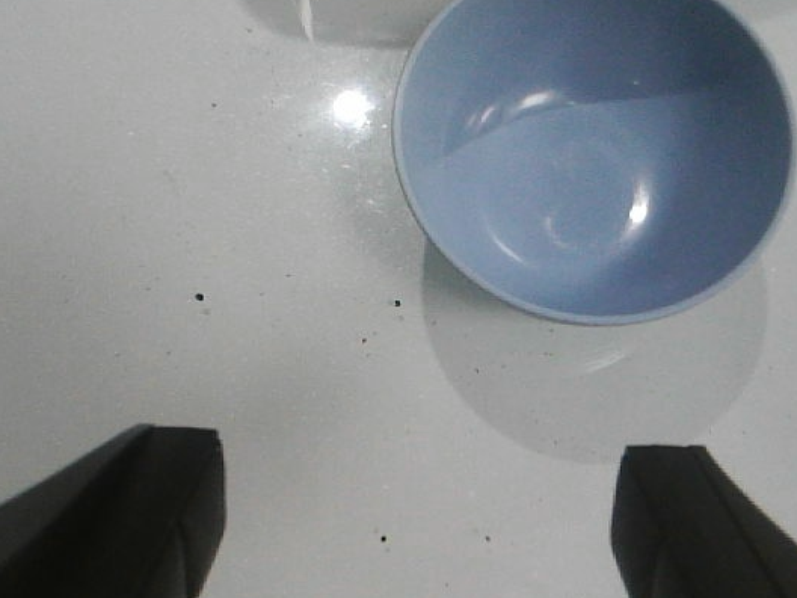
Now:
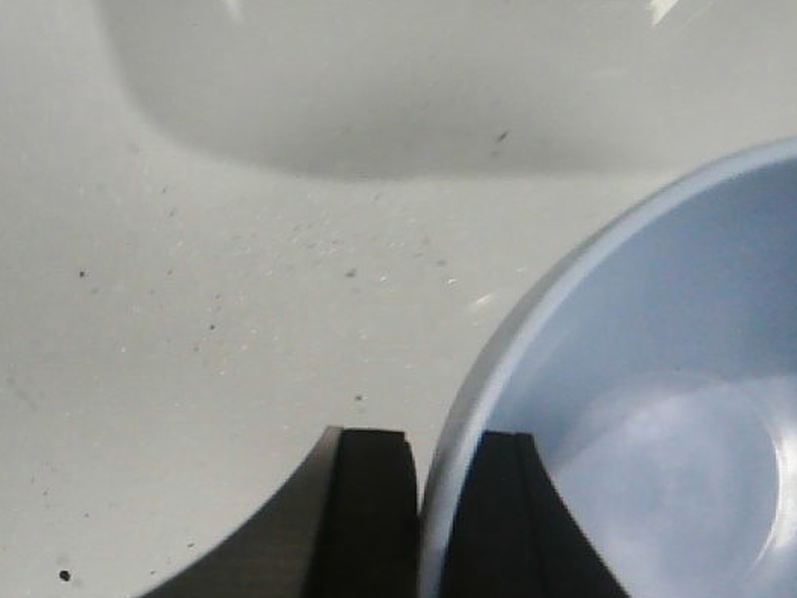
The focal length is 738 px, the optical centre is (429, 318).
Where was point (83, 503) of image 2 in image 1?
[226, 249]
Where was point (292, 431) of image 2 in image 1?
[367, 200]
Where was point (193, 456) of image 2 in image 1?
[300, 218]
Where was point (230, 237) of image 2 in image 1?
[324, 77]
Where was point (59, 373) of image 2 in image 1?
[211, 166]
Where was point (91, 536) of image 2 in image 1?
[230, 271]
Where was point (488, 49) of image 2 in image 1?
out of view
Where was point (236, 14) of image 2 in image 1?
out of view
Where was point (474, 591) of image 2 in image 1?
on the gripper
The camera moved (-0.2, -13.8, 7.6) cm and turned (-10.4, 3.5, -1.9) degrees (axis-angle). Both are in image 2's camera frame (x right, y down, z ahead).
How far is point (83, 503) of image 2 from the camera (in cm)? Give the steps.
Same point in image 1: (226, 249)
Lens distortion: small
Corrected for the turn = (226, 249) rotated by (10.4, -3.5, 1.9) degrees = (173, 99)
Disparity in y = 99 − 503 = -404 px
Pixels from centre = 99 − 318 = -219 px
Depth = (focal length × move down − pixels from centre × move ahead) / disparity = (738 × (-13.8) − (-219) × 7.6) / (-404) = (-10184.4 − (-1664.4)) / (-404) = -8520 / (-404) = 21.1 cm
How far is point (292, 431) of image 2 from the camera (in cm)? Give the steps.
Same point in image 1: (367, 200)
Lens distortion: small
Corrected for the turn = (367, 200) rotated by (10.4, -3.5, 1.9) degrees = (324, 53)
Disparity in y = 53 − 431 = -378 px
Pixels from centre = 53 − 318 = -265 px
Depth = (focal length × move down − pixels from centre × move ahead) / disparity = (738 × (-13.8) − (-265) × 7.6) / (-378) = (-10184.4 − (-2014)) / (-378) = -8170.4 / (-378) = 21.6 cm
